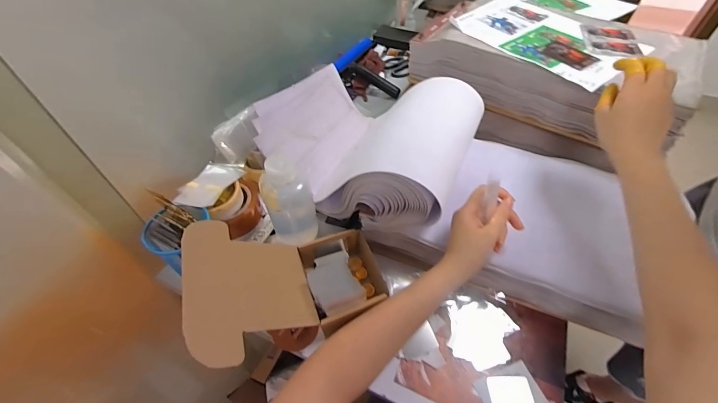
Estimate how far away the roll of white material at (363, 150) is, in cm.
59.8
